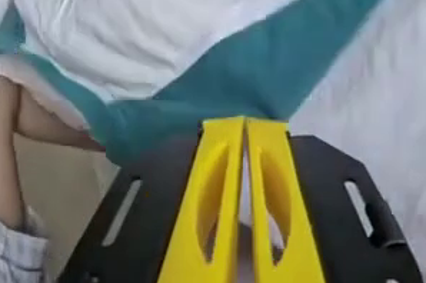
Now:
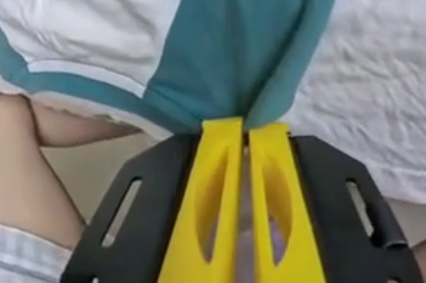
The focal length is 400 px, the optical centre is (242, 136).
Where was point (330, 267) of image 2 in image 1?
on the gripper
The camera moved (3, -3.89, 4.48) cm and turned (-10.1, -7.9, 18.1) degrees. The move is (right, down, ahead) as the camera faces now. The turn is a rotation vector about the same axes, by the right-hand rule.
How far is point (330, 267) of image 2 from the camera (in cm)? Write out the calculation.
In image 1: it moves with the camera, so can't triangulate
Depth by eye ≈ 7.5 cm
